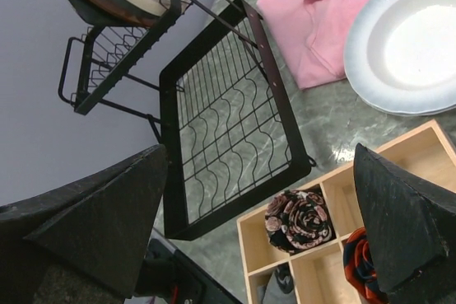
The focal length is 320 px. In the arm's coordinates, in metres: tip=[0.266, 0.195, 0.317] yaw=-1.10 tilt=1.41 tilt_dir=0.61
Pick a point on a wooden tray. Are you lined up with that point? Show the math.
Wooden tray: pixel (425, 152)
Where the gripper would land if lowered straight down: (444, 226)
Gap right in the image: about -0.003 m
Gap up in the image: about 0.088 m
Image right, in the arm's axes = (cos(yaw), sin(yaw)) = (cos(-1.10), sin(-1.10)) = (0.454, -0.891)
Image up, in the arm's axes = (-sin(yaw), cos(yaw)) = (0.891, 0.454)
Move = gap right * image right + gap up * image up = -0.003 * (0.454, -0.891) + 0.088 * (0.891, 0.454) = (0.077, 0.043) m
Goal = tip + move = (0.266, 0.195) + (0.077, 0.043) = (0.343, 0.238) m
Length of the move = sqrt(0.077^2 + 0.043^2) = 0.088 m
Lined up (within 0.02 m)? 0.088 >= 0.02, so no
